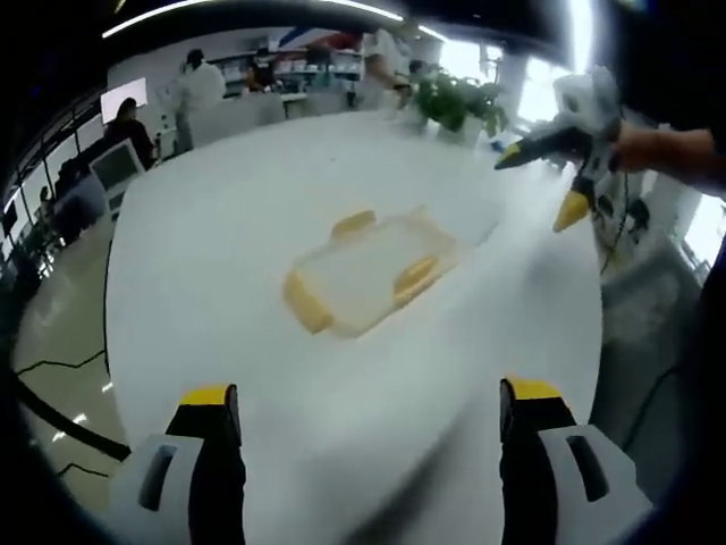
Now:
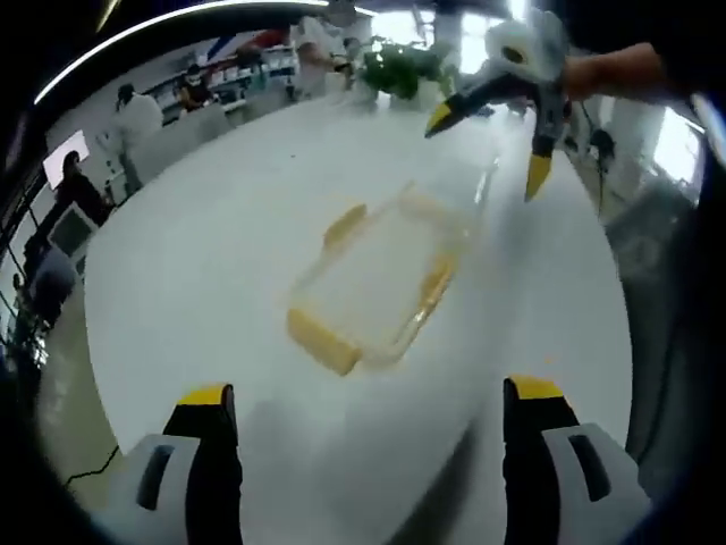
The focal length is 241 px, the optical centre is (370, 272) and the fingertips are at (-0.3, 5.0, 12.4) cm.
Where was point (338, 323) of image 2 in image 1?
[323, 295]
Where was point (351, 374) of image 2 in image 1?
[320, 333]
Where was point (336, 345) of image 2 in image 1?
[315, 310]
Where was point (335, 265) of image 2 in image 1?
[335, 253]
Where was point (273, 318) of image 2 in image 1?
[273, 280]
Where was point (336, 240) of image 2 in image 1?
[342, 234]
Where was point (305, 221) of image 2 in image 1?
[323, 215]
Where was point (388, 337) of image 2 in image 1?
[359, 315]
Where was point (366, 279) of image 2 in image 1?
[357, 269]
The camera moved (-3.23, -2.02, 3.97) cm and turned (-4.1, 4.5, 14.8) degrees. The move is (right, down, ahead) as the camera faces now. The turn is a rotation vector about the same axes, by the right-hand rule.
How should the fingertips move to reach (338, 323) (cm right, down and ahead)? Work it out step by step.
In image 1: (323, 295)
Lens distortion: small
Without the rotation = (323, 295) rotated by (4.1, -4.5, -14.8) degrees = (309, 292)
Parallax in y = 292 - 323 = -31 px
Pixels from centre = 292 - 272 = 20 px
Depth = (focal length * move down - pixels from centre * move ahead) / parallax = (241 * (-2.02) - 20 * 3.97) / (-31) = (-486.82 - 79.4) / (-31) = -566.22 / (-31) = 18.3 cm
Right of the camera = (x - centre x) * depth / focal length = (338 - 370) * 18.3 / 241 = -2.4 cm
Down from the camera = (y - centre y) * depth / focal length = (323 - 272) * 18.3 / 241 = 3.9 cm
From the fingertips = (right, down, depth) - fingertips = (-2.4, 3.9, 18.3) - (-0.3, 5.0, 12.4) = (-2.1, -1.1, 5.9) cm
Between the fingers? no
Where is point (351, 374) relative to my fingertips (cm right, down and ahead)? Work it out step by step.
In image 1: (320, 333)
Lens distortion: too large to triangulate
Depth by eye ≈ 15.7 cm
Right of the camera ≈ -1.3 cm
Down from the camera ≈ 7.1 cm
From the fingertips = (right, down, depth) - fingertips = (-1.3, 7.1, 15.7) - (-0.3, 5.0, 12.4) = (-1.0, 2.1, 3.3) cm
Between the fingers? no
